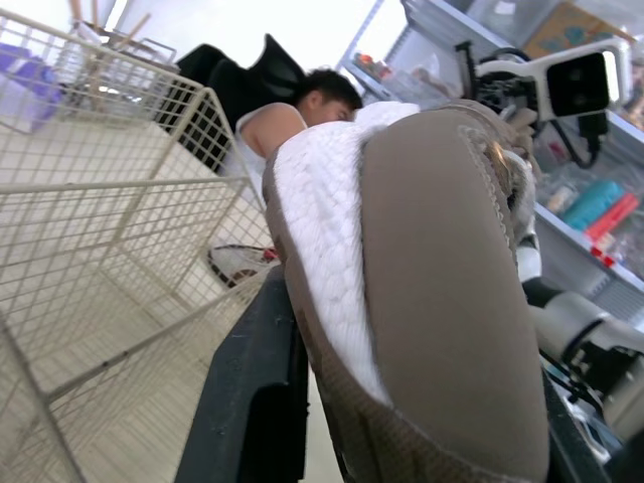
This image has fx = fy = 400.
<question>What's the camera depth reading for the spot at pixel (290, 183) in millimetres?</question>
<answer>The camera is 70 mm from the spot at pixel (290, 183).</answer>
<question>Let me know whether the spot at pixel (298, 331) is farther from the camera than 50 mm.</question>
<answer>Yes.</answer>
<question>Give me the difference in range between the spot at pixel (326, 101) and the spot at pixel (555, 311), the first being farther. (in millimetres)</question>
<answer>Around 774 mm deeper.</answer>
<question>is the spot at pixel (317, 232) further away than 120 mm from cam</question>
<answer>No.</answer>
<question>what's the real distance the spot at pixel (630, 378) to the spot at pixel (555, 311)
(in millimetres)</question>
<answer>roughly 77 mm</answer>
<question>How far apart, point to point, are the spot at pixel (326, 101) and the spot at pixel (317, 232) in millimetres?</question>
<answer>Estimated: 1145 mm.</answer>
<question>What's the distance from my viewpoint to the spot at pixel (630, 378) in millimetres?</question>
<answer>305 mm from the camera.</answer>
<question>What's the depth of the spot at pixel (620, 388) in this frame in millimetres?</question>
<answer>I'd say 307 mm.</answer>
